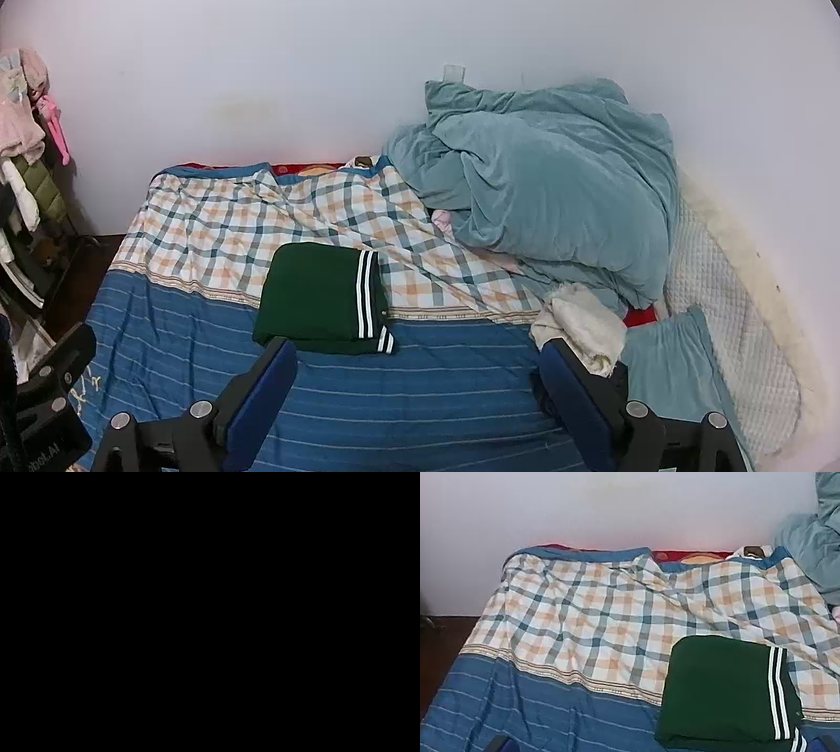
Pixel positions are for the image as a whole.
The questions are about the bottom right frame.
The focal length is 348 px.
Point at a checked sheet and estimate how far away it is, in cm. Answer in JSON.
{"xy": [614, 614], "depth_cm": 103.3}
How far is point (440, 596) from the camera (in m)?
1.55
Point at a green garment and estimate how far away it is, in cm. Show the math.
Location: (724, 696)
Opposite edges: (663, 688), (801, 704)
Apparent span = sqrt((801 - 663)**2 + (704 - 688)**2) = 139 px
Real span ~ 33.1 cm
Distance = focal length * real span / apparent span = 348 * 33.1 / 139 = 82.9 cm
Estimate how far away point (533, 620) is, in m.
1.02
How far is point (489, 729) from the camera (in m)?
0.76
